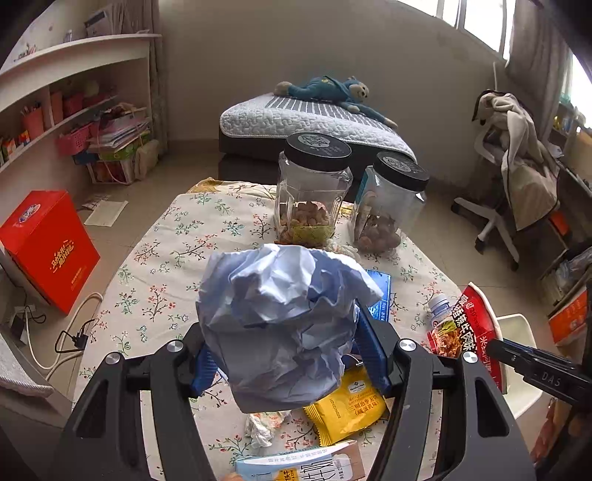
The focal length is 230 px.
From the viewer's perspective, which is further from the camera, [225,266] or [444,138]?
[444,138]

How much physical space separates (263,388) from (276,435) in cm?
18.2

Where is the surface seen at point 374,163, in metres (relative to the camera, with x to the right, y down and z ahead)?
(0.128, -0.124, 0.317)

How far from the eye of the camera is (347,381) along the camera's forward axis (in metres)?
0.214

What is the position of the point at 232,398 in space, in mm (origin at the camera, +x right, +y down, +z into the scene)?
(-65, 168, 203)

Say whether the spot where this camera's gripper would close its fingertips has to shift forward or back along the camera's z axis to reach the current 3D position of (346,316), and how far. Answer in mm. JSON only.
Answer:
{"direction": "back", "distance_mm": 47}

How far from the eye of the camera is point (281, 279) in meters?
0.076

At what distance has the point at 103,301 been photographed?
25.1 centimetres

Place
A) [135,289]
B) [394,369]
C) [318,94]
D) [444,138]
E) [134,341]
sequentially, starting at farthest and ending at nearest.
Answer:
[444,138] → [318,94] → [135,289] → [134,341] → [394,369]

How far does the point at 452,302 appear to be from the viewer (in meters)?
0.327

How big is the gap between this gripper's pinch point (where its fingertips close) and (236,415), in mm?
170

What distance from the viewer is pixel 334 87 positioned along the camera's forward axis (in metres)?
0.709

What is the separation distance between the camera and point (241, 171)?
0.624 metres

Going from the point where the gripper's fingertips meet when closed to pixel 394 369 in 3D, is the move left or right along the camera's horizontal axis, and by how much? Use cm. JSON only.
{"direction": "right", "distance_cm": 3.6}

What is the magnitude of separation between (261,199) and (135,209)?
69.3 cm

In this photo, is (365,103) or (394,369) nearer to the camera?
(394,369)

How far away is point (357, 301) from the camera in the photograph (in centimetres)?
8.9

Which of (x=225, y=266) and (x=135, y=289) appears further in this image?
(x=135, y=289)

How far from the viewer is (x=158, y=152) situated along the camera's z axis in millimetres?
1044

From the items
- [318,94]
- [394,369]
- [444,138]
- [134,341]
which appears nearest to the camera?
[394,369]

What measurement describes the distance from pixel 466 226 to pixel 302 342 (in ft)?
4.491

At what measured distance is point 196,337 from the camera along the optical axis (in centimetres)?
8.2

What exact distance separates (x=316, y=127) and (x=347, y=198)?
0.770 feet

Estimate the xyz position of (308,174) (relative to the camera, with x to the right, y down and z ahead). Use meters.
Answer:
(0.022, -0.090, 0.281)

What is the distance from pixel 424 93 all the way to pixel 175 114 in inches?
53.48

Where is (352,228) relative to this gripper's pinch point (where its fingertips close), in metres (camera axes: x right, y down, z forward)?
(0.110, -0.064, 0.273)

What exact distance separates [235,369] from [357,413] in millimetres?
192
